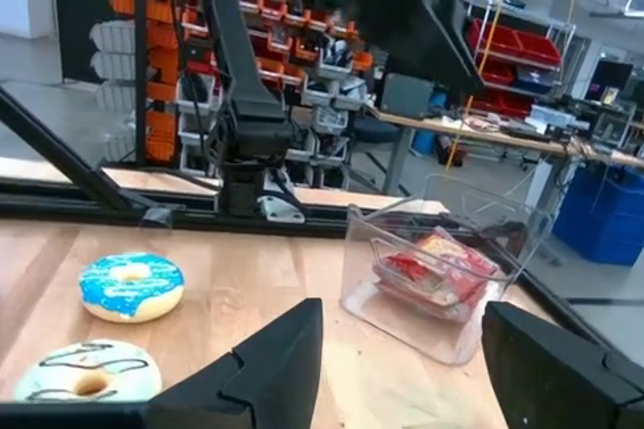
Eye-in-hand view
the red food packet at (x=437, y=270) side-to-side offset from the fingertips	Right: 6 centimeters
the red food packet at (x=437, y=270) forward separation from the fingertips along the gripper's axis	27 centimeters
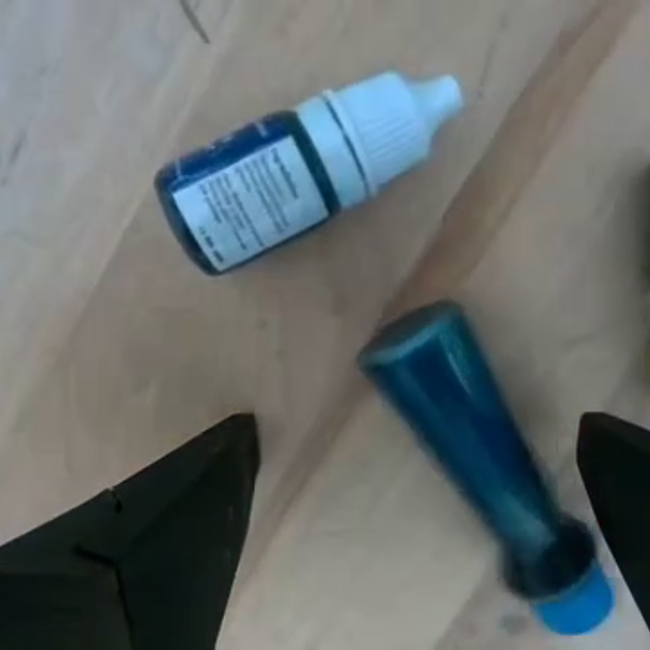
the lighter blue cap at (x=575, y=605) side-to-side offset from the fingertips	Right: 3 centimeters
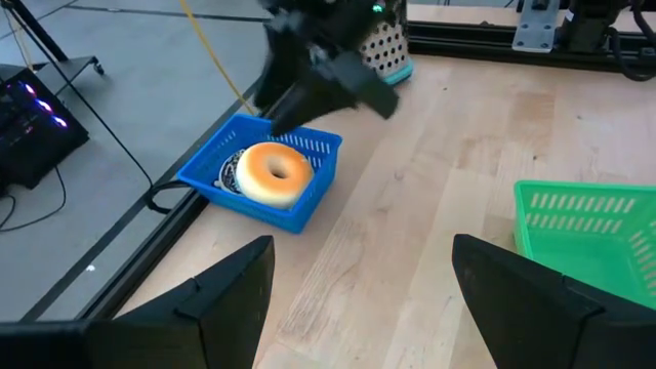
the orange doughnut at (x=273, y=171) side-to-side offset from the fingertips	Left: 7 centimeters
